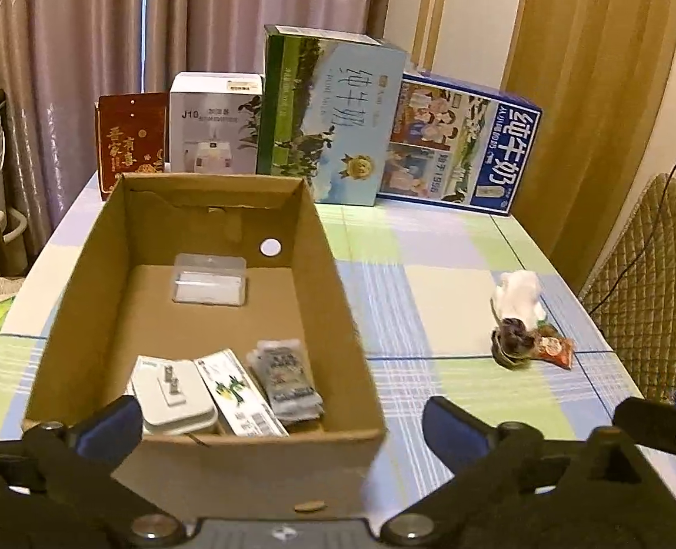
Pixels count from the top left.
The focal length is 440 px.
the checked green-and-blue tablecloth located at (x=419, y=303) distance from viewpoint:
56.4 cm
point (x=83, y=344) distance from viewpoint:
31.0 cm
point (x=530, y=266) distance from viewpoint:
69.2 cm
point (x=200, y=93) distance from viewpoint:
56.5 cm
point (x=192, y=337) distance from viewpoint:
44.2 cm
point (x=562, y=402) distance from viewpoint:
46.0 cm
